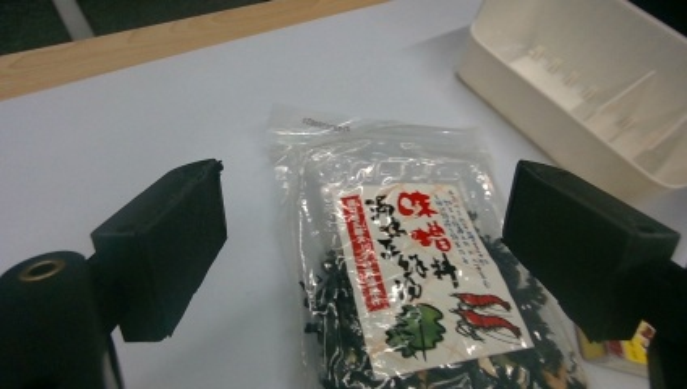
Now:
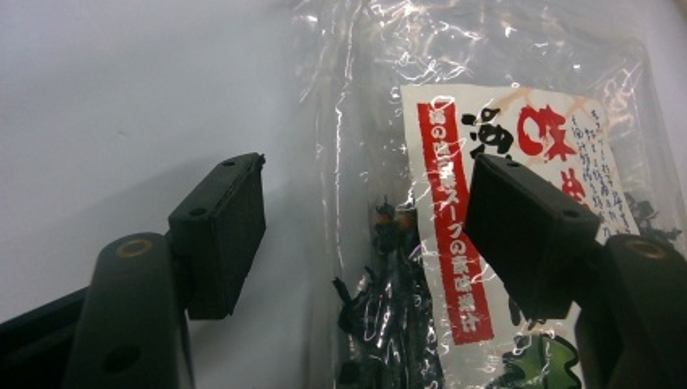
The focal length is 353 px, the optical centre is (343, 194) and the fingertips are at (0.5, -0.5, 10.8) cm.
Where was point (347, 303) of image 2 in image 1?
[307, 295]
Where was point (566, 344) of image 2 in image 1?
[433, 308]
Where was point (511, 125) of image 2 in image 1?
[393, 202]
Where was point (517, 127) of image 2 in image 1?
[397, 202]
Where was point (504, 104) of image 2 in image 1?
[388, 192]
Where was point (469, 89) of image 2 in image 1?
[369, 188]
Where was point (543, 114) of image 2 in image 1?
[414, 195]
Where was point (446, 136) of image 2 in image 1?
[357, 211]
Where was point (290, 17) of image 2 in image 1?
[274, 167]
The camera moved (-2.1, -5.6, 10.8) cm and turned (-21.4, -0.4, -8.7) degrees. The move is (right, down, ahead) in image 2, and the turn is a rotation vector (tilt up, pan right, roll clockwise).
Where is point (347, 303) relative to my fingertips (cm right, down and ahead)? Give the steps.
In image 1: (307, 295)
Lens distortion: small
Without the rotation = (307, 295) rotated by (21.4, 0.4, 8.7) degrees = (306, 155)
Shift in y = 155 - 303 = -148 px
Pixels from centre = 155 - 194 = -39 px
Depth = (focal length × move down - pixels from centre × move ahead) / shift = (353 × (-5.6) - (-39) × 10.8) / (-148) = (-1976.8 - (-421.2)) / (-148) = -1555.6 / (-148) = 10.5 cm
Right of the camera = (x - centre x) × depth / focal length = (347 - 343) × 10.5 / 353 = 0.1 cm
Down from the camera = (y - centre y) × depth / focal length = (303 - 194) × 10.5 / 353 = 3.2 cm
Offset = (right, down, depth) - fingertips = (0.1, 3.2, 10.5) - (0.5, -0.5, 10.8) = (-0.4, 3.7, -0.3) cm
If I closed now, would that point be between the fingertips? no
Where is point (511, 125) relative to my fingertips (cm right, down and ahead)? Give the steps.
In image 1: (393, 202)
Lens distortion: small
Without the rotation = (393, 202) rotated by (21.4, 0.4, 8.7) degrees = (407, 74)
Shift in x = 407 - 511 = -104 px
Pixels from centre = 407 - 343 = 64 px
Depth = (focal length × move right - pixels from centre × move ahead) / shift = (353 × (-2.1) - 64 × 10.8) / (-104) = (-741.3 - 691.2) / (-104) = -1432.5 / (-104) = 13.8 cm
Right of the camera = (x - centre x) × depth / focal length = (511 - 343) × 13.8 / 353 = 6.6 cm
Down from the camera = (y - centre y) × depth / focal length = (125 - 194) × 13.8 / 353 = -2.7 cm
Offset = (right, down, depth) - fingertips = (6.6, -2.7, 13.8) - (0.5, -0.5, 10.8) = (6.1, -2.2, 3.0) cm
If I closed now, would that point be between the fingertips? no
